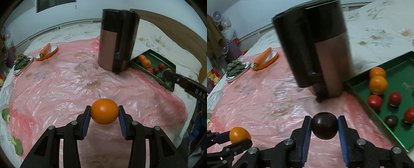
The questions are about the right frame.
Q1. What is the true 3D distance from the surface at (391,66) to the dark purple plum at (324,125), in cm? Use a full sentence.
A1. The estimated distance from the dark purple plum at (324,125) to the surface at (391,66) is 32.3 cm.

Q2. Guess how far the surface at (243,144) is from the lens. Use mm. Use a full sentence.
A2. The surface at (243,144) lies at roughly 149 mm from the camera.

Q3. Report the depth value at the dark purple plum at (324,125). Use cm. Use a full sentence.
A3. The estimated depth of the dark purple plum at (324,125) from the camera is 10.7 cm.

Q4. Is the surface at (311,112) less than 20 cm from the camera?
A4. no

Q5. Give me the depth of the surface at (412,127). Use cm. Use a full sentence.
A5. The surface at (412,127) appears at a camera distance of 16.0 cm.

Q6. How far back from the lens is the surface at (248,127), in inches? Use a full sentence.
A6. The surface at (248,127) is at a depth of 11.1 in.

